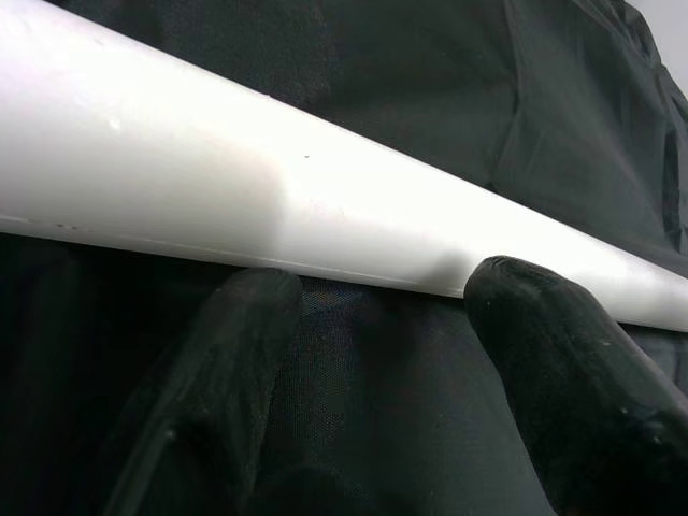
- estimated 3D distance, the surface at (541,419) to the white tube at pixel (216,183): 6.6 cm
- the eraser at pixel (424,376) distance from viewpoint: not in frame
